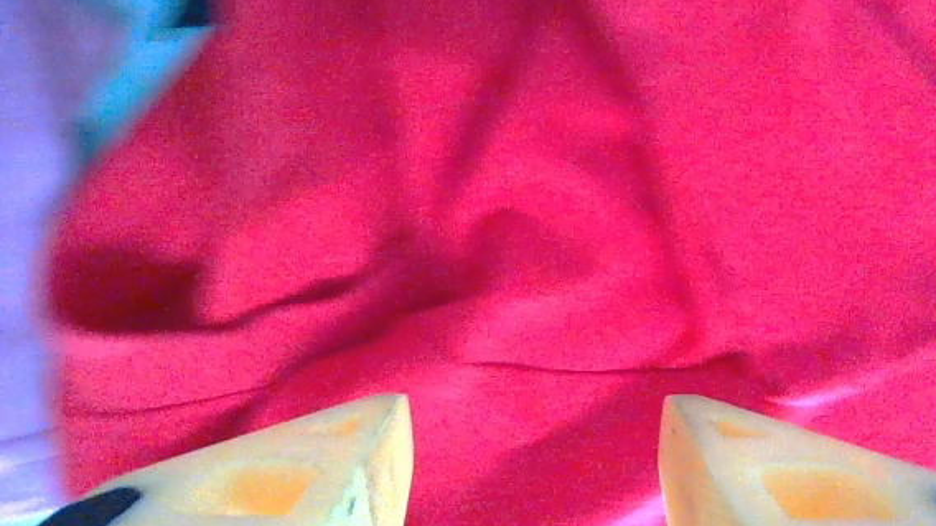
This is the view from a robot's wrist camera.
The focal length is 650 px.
gripper pushed 100 millimeters where it points... still short of the red cloth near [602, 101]? Answer yes or no. No.
What's the planar correction from the current tool axis to the red cloth, in mm? Right: 14 millimeters and up: 20 millimeters.
